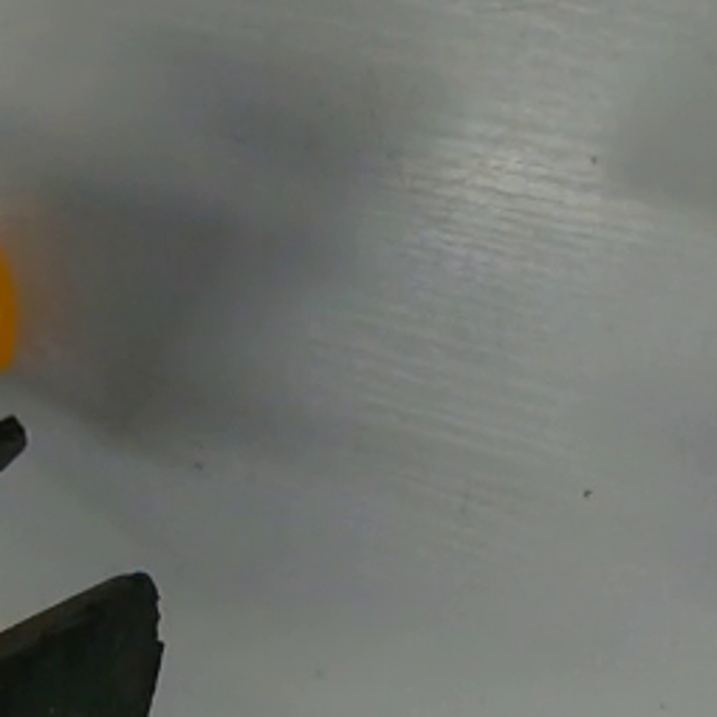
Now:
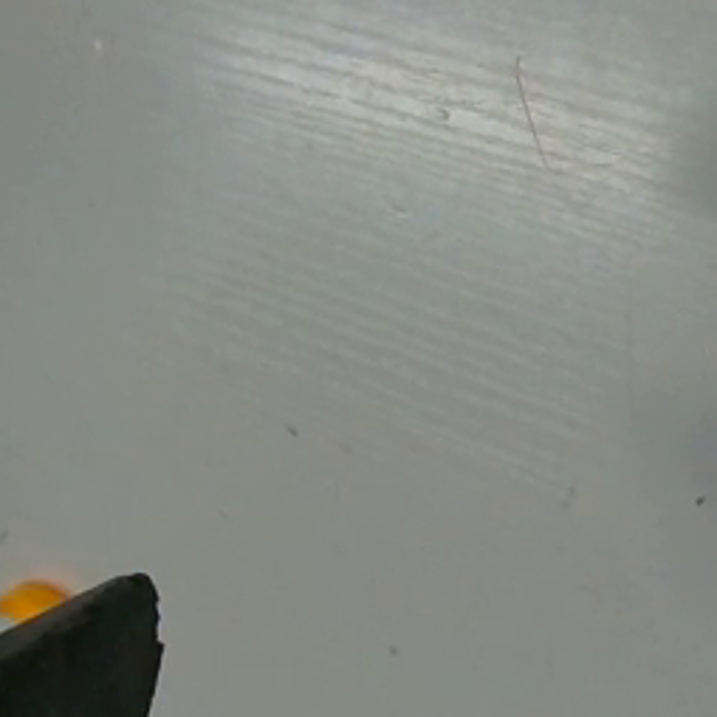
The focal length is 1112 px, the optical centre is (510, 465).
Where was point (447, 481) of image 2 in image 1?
[349, 499]
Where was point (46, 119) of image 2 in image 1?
out of view
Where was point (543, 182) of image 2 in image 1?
[404, 202]
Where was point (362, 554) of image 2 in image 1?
[277, 580]
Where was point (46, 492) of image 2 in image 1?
out of view
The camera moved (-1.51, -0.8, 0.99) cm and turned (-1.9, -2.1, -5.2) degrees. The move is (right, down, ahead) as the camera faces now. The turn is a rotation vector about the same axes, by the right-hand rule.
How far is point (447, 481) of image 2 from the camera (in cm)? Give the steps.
Same point in image 1: (349, 499)
Lens distortion: small
With the camera's turn undone = (349, 499) rotated by (1.9, 2.1, 5.2) degrees = (390, 449)
Parallax in x = 390 − 447 = -57 px
Pixels from centre = 390 − 510 = -120 px
Depth = (focal length × move right − pixels from centre × move ahead) ÷ parallax = (1112 × (-1.51) − (-120) × 0.99) ÷ (-57) = (-1679.12 − (-118.8)) ÷ (-57) = -1560.32 ÷ (-57) = 27.4 cm
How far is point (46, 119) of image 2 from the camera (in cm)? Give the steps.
Same point in image 1: out of view, so can't triangulate
Estimated depth ≈ 26.9 cm
